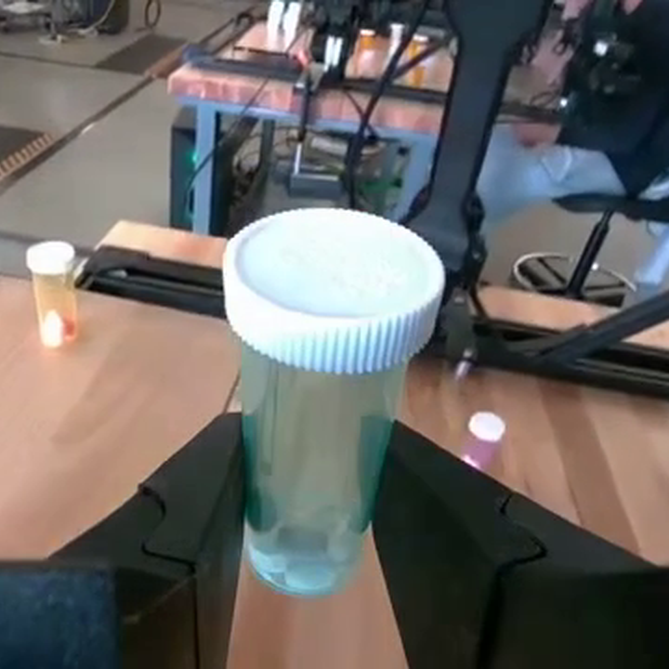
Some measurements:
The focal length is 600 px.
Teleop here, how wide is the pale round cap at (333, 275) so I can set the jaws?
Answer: 2.6 centimeters
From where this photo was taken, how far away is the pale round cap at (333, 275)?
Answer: 7.6 centimeters
